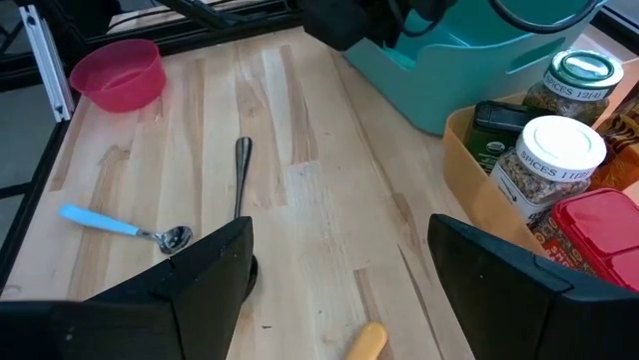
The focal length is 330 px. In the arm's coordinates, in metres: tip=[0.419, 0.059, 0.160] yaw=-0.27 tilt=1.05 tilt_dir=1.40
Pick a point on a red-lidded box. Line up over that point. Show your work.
Red-lidded box: at (586, 234)
Going straight down, the gripper lands at: (371, 342)
Offset right in the picture ≈ 0.131 m
Offset up in the picture ≈ 0.037 m
Picture right, in the arm's axes = (cos(yaw), sin(yaw)) = (cos(-0.27), sin(-0.27)) = (0.964, -0.267)
Picture up, in the arm's axes = (-sin(yaw), cos(yaw)) = (0.267, 0.964)
Move = offset right × picture right + offset up × picture up = 0.131 × (0.964, -0.267) + 0.037 × (0.267, 0.964) = (0.136, 0.001) m
New position = tip + move = (0.419, 0.059) + (0.136, 0.001) = (0.555, 0.060) m
Length of the move = √(0.136² + 0.001²) = 0.136 m
Lined up already (within 0.02 m)? 0.136 ≥ 0.02, so no
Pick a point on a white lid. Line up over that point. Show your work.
White lid: at (560, 148)
Going straight down, the gripper lands at: (371, 342)
Offset right in the picture ≈ 0.126 m
Offset up in the picture ≈ 0.081 m
Picture right, in the arm's axes = (cos(yaw), sin(yaw)) = (cos(-0.27), sin(-0.27)) = (0.964, -0.267)
Picture up, in the arm's axes = (-sin(yaw), cos(yaw)) = (0.267, 0.964)
Move = offset right × picture right + offset up × picture up = 0.126 × (0.964, -0.267) + 0.081 × (0.267, 0.964) = (0.143, 0.044) m
New position = tip + move = (0.419, 0.059) + (0.143, 0.044) = (0.562, 0.103) m
Length of the move = √(0.143² + 0.044²) = 0.150 m
Lined up already (within 0.02 m)? 0.150 ≥ 0.02, so no
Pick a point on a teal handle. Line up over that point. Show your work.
Teal handle: at (81, 215)
Going straight down, the gripper lands at: (371, 342)
Offset right in the picture ≈ -0.280 m
Offset up in the picture ≈ 0.122 m
Picture right, in the arm's axes = (cos(yaw), sin(yaw)) = (cos(-0.27), sin(-0.27)) = (0.964, -0.267)
Picture up, in the arm's axes = (-sin(yaw), cos(yaw)) = (0.267, 0.964)
Move = offset right × picture right + offset up × picture up = -0.280 × (0.964, -0.267) + 0.122 × (0.267, 0.964) = (-0.237, 0.192) m
New position = tip + move = (0.419, 0.059) + (-0.237, 0.192) = (0.182, 0.251) m
Length of the move = √((-0.237)² + 0.192²) = 0.305 m
Lined up already (within 0.02 m)? 0.305 ≥ 0.02, so no
